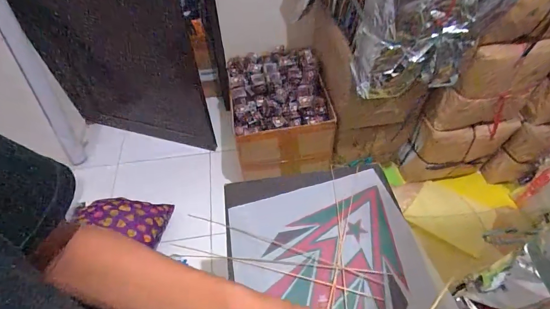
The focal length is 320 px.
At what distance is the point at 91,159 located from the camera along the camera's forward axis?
6.013 ft

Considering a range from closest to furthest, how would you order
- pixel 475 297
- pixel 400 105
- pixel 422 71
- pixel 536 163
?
pixel 475 297 < pixel 422 71 < pixel 400 105 < pixel 536 163

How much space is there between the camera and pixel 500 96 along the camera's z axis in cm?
124.1

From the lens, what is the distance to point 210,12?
166.3cm

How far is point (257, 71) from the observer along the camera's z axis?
1.48 meters

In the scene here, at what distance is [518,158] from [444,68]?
0.79 m

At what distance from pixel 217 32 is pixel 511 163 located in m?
1.64

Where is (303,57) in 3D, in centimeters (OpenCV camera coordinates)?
(13.5, -46.1, 149.8)

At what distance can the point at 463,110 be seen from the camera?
1289 millimetres

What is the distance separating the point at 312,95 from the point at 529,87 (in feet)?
2.81

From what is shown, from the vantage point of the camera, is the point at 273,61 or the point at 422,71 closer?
the point at 422,71

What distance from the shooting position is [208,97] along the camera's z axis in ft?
7.30

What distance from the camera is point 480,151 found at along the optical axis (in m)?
1.44

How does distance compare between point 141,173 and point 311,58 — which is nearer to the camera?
point 311,58

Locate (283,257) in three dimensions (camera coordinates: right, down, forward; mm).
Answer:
(18, 214, 663)

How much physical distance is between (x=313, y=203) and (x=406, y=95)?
0.72 metres

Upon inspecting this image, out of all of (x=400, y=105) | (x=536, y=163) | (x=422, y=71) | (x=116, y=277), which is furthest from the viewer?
(x=536, y=163)

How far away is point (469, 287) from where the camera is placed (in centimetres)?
63.8

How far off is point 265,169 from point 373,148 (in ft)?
1.72

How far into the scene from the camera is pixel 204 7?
1632 millimetres

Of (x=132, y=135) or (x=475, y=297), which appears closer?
(x=475, y=297)

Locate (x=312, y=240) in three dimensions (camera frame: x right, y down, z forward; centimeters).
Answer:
(8.0, 18.4, 68.2)

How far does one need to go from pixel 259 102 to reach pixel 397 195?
81.7cm
